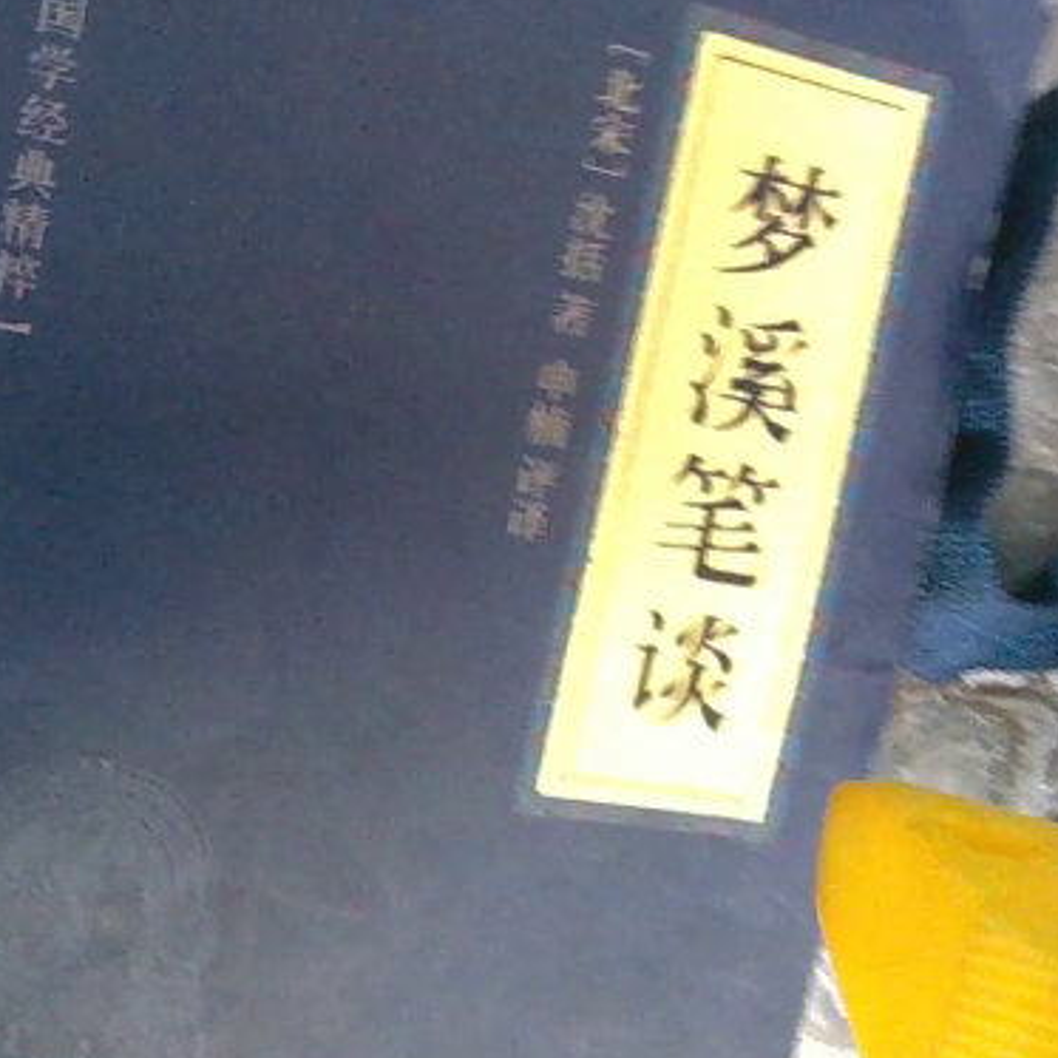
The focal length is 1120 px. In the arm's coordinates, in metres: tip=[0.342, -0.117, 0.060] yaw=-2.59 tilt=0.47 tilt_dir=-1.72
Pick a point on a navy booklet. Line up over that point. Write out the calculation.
Navy booklet: at (364, 494)
Where the gripper would land: (286, 720)
Error right in the image ≈ 0.009 m
Error up in the image ≈ 0.025 m
Image right, in the arm's axes = (cos(yaw), sin(yaw)) = (cos(-2.59), sin(-2.59)) = (-0.852, -0.524)
Image up, in the arm's axes = (-sin(yaw), cos(yaw)) = (0.524, -0.852)
Move = error right * image right + error up * image up = 0.009 * (-0.852, -0.524) + 0.025 * (0.524, -0.852) = (0.005, -0.026) m
New position = tip + move = (0.342, -0.117) + (0.005, -0.026) = (0.347, -0.143) m
Length of the move = sqrt(0.005^2 + (-0.026)^2) = 0.026 m
Already lined up (within 0.02 m)? 0.026 >= 0.02, so no
